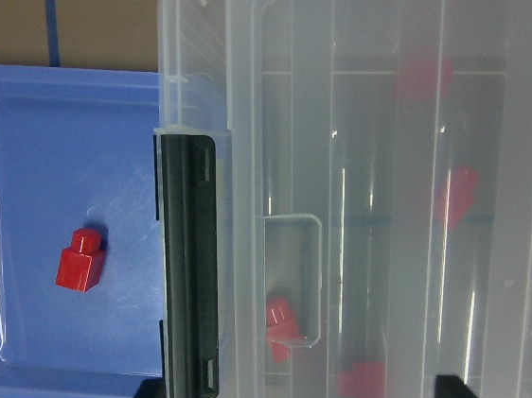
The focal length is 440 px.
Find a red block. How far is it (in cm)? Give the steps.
Position in the image: (81, 260)
Opposite edges: (76, 289), (88, 228)
Size in pixels = sqrt((88 - 76)^2 + (289 - 228)^2) = 62 px
True size ≈ 6.0 cm
Distance from the camera = focal length * true size / size in pixels = 440 * 6.0 / 62 = 42.6 cm
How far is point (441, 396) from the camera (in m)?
0.139
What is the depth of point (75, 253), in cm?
41.9
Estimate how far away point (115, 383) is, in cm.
46.0
